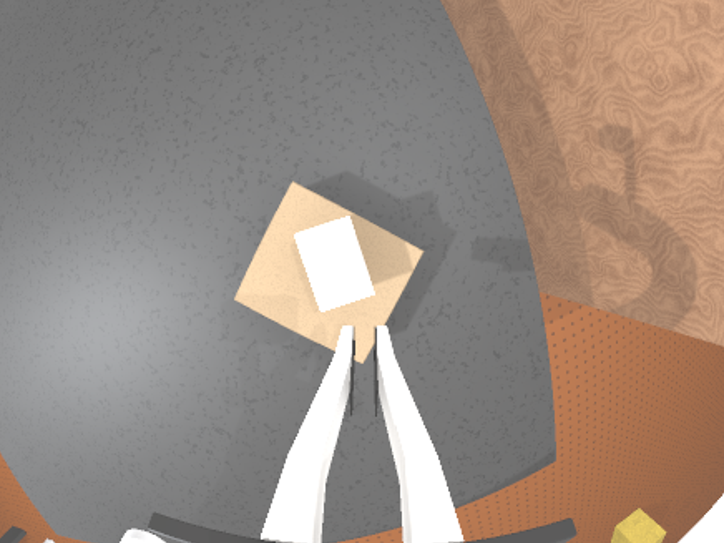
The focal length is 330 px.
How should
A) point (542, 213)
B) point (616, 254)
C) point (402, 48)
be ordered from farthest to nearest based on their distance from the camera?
point (542, 213) → point (616, 254) → point (402, 48)

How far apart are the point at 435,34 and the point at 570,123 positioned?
1.496 ft

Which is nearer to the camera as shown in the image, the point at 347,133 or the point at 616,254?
the point at 347,133

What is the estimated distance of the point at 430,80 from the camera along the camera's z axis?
0.236 meters

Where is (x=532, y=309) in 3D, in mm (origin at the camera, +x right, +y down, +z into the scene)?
(148, 35, 264)

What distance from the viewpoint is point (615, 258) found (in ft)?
1.703

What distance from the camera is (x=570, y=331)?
1101 mm

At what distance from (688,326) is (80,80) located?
0.881 m

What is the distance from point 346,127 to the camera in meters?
0.236

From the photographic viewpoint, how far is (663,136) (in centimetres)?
31.9

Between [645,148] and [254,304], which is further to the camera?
[645,148]

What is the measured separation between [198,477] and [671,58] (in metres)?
0.760

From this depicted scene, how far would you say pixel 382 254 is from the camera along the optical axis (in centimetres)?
20.9

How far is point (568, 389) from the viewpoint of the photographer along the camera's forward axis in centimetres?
113.3

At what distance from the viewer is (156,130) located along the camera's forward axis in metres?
0.222

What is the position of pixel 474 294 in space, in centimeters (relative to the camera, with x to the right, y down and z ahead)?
(9.0, 1.9, 25.8)

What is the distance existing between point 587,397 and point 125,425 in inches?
61.44

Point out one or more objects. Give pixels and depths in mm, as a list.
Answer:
- block (334,263): 177 mm
- box (289,286): 206 mm
